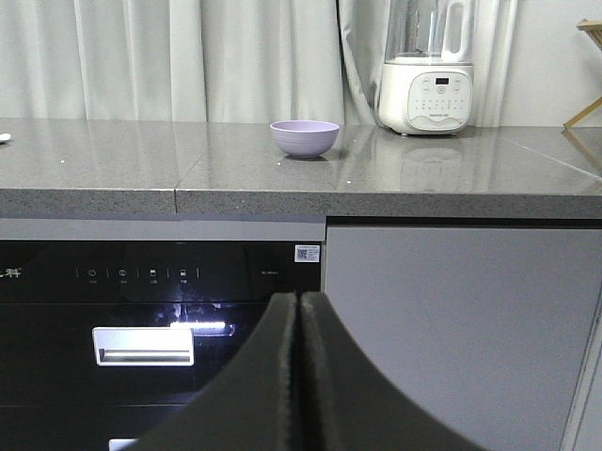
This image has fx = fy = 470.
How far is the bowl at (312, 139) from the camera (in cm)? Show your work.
Actual span: about 11.7 cm
Opposite edges: (274, 139), (336, 139)
Span in pixels = 336 - 274 = 62 px
Distance from the camera = focal length * actual span / span in pixels = 470 * 11.7 / 62 = 88.7 cm
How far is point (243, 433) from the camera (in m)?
0.061
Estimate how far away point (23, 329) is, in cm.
78.1
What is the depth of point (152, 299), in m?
0.769
